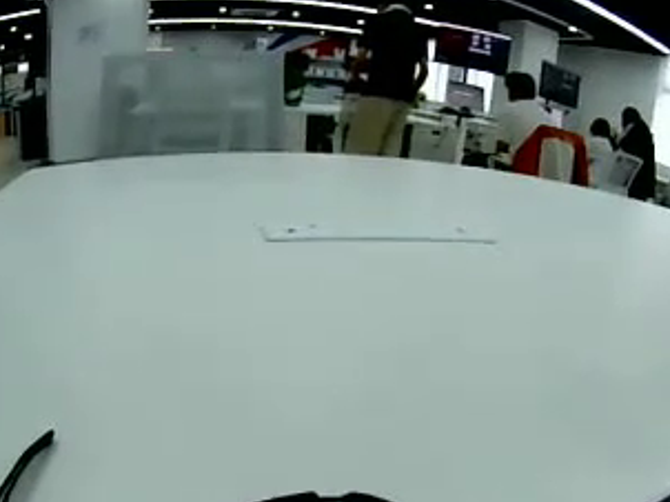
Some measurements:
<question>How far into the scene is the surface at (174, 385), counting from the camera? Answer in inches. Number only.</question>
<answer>10.2</answer>
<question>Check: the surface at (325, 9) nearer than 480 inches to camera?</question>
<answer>Yep.</answer>
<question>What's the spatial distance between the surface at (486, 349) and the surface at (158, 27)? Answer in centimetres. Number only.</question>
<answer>685.2</answer>
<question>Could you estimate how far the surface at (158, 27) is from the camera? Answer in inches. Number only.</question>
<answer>227.9</answer>
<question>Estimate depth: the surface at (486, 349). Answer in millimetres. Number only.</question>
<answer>333</answer>
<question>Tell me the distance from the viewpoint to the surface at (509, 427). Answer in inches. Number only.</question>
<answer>9.9</answer>
